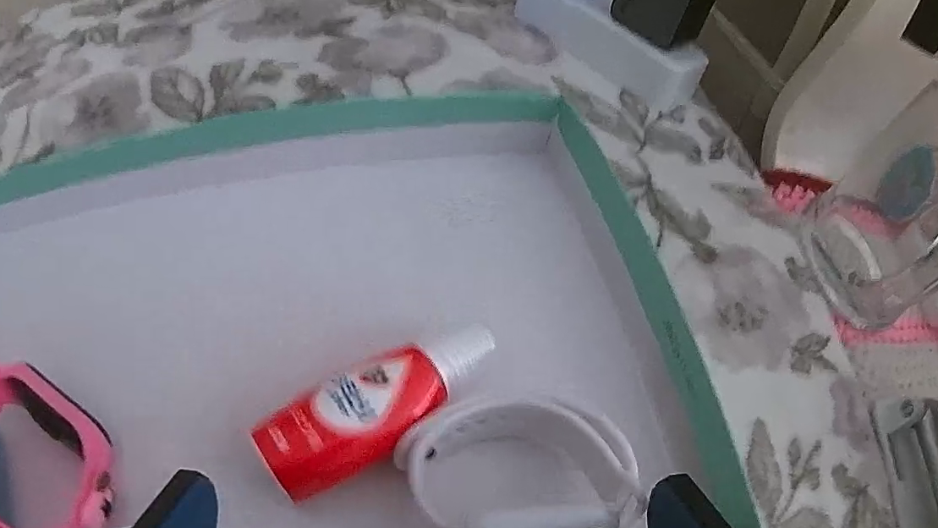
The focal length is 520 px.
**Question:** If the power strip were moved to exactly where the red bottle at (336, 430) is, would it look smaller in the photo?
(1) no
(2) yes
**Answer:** (1) no

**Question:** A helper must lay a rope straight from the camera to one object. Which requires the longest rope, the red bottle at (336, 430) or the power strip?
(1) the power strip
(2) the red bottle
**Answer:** (1) the power strip

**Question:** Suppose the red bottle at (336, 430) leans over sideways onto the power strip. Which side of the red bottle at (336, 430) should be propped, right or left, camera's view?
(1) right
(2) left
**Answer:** (1) right

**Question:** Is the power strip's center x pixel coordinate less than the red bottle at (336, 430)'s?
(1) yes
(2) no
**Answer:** (2) no

